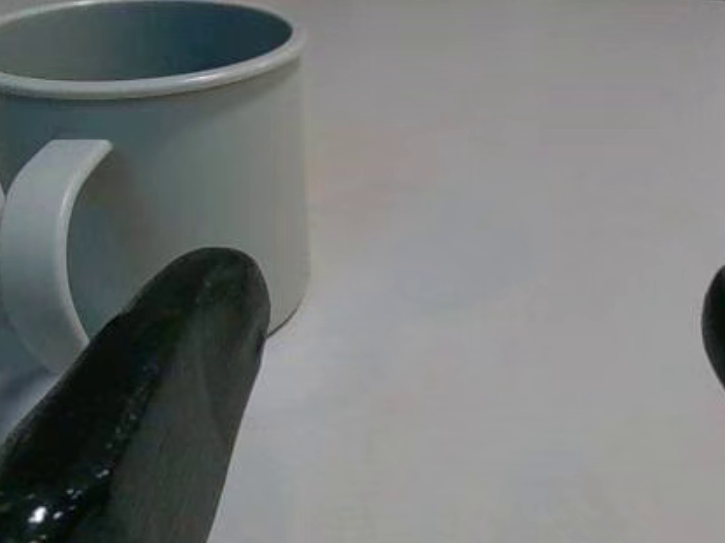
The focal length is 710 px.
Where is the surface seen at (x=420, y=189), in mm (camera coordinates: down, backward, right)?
(-33, -286, 24)

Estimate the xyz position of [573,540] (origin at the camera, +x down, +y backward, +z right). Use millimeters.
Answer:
(56, -147, 44)

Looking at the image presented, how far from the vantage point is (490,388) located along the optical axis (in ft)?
0.610

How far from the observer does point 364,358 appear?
7.81 inches

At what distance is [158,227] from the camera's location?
170 millimetres

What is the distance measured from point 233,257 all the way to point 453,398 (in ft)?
0.339

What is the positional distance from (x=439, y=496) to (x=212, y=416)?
0.089 metres

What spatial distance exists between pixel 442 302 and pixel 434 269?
0.77 inches

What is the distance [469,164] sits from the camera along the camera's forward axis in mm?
304

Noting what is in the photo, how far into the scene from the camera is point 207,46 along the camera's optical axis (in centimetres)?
21.9

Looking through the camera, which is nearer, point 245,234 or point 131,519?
point 131,519

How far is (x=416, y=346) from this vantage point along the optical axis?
0.202 m

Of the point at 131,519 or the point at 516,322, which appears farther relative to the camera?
the point at 516,322

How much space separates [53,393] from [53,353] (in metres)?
0.092

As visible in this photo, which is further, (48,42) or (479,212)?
(479,212)

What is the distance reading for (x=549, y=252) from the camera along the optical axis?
24.3cm

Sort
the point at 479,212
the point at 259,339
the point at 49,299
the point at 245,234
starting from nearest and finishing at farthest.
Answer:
the point at 259,339 < the point at 49,299 < the point at 245,234 < the point at 479,212

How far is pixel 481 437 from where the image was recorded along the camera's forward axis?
17.2cm

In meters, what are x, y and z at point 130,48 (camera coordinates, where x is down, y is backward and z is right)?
(-0.067, -0.219, -0.069)

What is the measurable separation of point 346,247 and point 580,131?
0.154 m

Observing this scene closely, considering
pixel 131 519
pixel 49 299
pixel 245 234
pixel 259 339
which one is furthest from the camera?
pixel 245 234

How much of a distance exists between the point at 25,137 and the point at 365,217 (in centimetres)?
13.1

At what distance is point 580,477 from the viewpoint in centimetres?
15.9
